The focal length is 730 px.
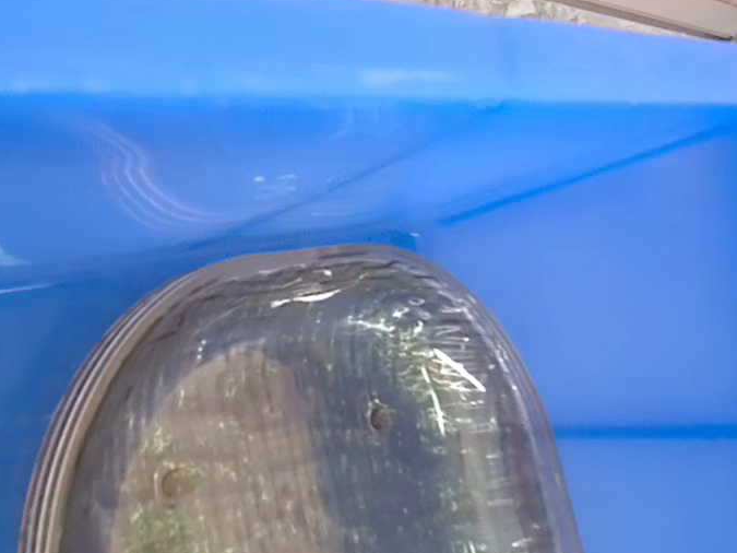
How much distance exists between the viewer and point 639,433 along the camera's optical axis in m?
0.20

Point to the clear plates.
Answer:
[292, 551]

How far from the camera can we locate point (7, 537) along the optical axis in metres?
0.13

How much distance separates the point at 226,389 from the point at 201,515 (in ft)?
0.08

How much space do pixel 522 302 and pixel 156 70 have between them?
6.23 inches

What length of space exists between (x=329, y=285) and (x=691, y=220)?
0.08 m

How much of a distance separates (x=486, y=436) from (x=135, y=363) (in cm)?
9.8

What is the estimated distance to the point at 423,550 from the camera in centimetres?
18.5

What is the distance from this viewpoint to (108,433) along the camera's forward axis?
12.5cm

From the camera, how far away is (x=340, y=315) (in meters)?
0.17

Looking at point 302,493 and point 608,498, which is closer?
point 302,493

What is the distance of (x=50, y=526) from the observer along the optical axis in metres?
0.11

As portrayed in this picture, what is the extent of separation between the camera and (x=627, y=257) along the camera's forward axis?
0.635 feet

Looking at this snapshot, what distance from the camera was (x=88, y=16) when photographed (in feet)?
0.19

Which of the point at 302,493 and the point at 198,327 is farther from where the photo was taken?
the point at 302,493

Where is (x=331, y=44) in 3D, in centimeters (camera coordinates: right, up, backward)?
(-0.5, 2.3, -8.1)

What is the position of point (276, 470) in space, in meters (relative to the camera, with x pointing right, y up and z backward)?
(-0.021, -0.040, -0.160)

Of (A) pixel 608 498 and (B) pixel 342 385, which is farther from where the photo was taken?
(A) pixel 608 498
